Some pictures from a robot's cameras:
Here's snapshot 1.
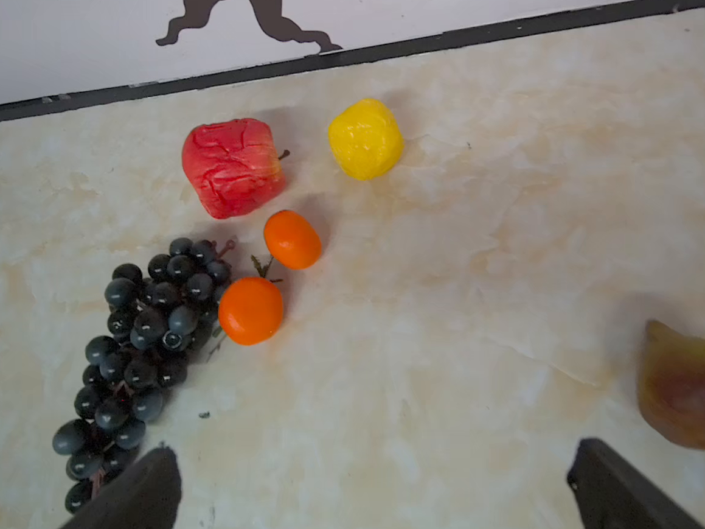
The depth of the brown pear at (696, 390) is 0.183 m.
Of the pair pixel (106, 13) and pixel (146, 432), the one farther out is pixel (106, 13).
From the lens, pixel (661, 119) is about 0.275 m away.
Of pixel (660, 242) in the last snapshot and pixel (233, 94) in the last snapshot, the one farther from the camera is pixel (233, 94) in the last snapshot.
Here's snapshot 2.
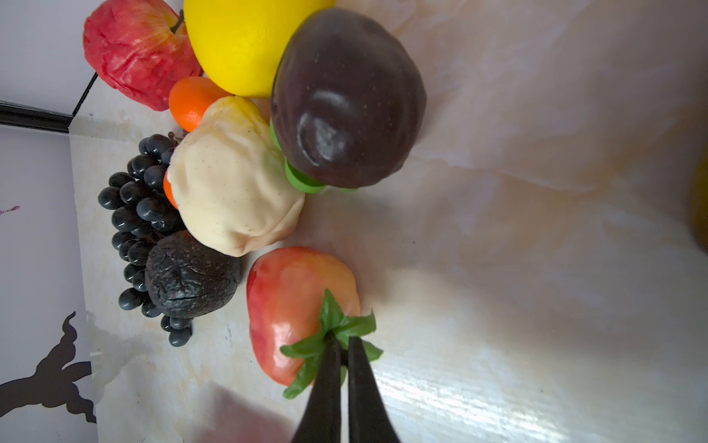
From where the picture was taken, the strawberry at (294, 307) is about 0.107 m away.
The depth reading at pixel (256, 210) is 0.118 m.
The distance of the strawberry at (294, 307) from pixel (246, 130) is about 0.079 m.
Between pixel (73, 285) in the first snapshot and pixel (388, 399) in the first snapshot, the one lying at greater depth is pixel (73, 285) in the first snapshot.
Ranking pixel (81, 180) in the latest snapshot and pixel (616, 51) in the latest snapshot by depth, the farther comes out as pixel (81, 180) in the latest snapshot.
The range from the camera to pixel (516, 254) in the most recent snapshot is 0.095 m.
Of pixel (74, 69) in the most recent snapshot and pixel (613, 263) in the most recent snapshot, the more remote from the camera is pixel (74, 69) in the most recent snapshot.
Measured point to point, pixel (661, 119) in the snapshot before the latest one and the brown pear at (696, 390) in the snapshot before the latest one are 0.190 m apart.
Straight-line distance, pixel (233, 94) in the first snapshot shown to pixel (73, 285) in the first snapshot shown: 0.216 m.
